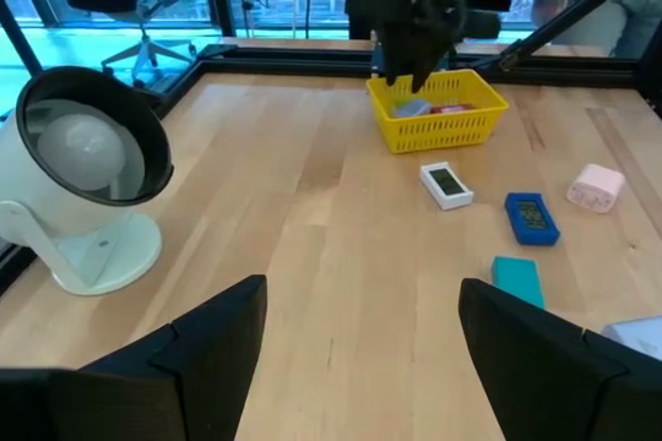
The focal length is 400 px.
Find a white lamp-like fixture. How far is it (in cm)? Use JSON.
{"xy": [77, 163], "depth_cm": 28.6}
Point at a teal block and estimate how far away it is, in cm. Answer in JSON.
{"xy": [515, 273], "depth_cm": 34.4}
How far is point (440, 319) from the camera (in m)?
0.333
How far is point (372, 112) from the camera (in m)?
0.588
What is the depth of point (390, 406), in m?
0.282
